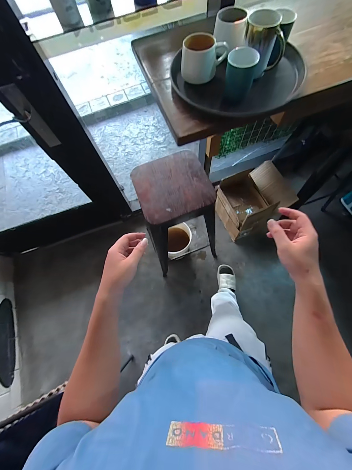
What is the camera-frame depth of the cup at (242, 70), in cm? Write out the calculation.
Edges: (246, 46), (230, 101)
Physical size across the line of sight ≈ 13.0 cm
Apparent size = √((246 − 230)² + (101 − 46)²) = 57 px
Focal length ≈ 190 px
Distance = focal length × physical size ÷ apparent size = 190 × 13.0 ÷ 57 = 43.3 cm
